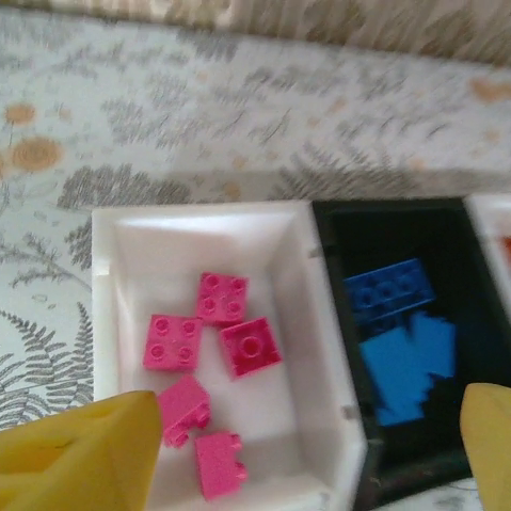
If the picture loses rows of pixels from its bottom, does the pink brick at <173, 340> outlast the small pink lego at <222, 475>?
yes
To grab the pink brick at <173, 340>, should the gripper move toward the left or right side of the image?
left
